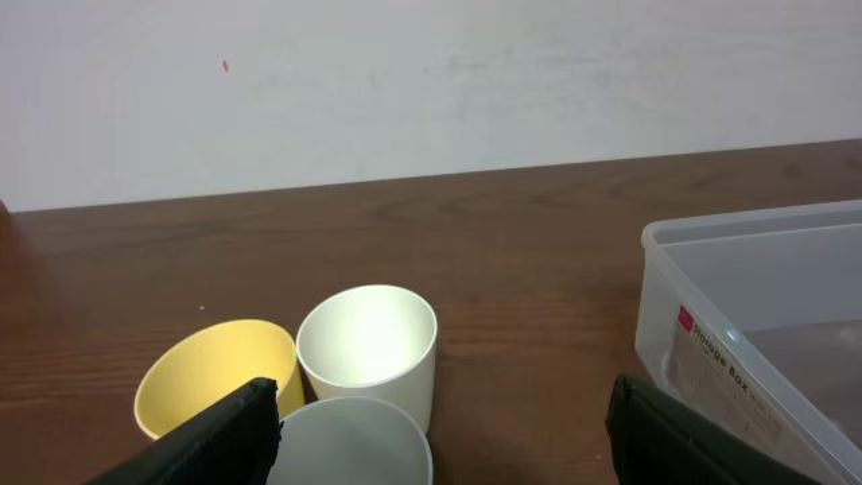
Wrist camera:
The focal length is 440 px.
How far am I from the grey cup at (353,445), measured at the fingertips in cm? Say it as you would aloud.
Fourteen centimetres
